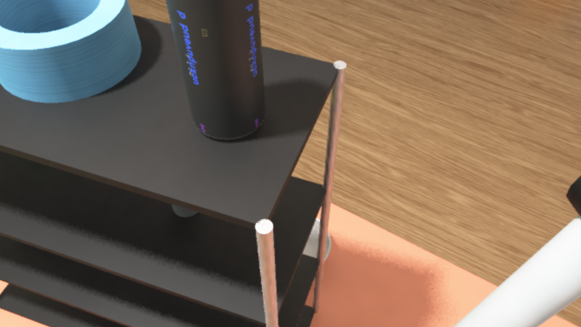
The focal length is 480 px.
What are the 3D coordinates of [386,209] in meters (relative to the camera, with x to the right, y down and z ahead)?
(0.364, 0.174, 1.814)

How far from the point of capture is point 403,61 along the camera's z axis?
7.779ft

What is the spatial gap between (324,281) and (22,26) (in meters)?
0.59

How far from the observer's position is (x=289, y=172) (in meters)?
0.33

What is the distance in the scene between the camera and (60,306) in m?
0.79

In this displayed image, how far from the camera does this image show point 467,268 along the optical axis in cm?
165.4

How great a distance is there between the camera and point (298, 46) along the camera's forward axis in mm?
2442

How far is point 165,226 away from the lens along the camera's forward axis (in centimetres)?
49.7

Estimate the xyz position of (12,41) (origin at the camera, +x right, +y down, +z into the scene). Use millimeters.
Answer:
(-187, -82, 340)

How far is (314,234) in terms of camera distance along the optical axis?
2.827ft

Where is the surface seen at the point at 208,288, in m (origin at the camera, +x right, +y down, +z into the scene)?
(-0.076, 0.117, 0.453)

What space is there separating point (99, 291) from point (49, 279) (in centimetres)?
7.1

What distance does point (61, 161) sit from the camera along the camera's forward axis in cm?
33.5

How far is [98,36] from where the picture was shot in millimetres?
351
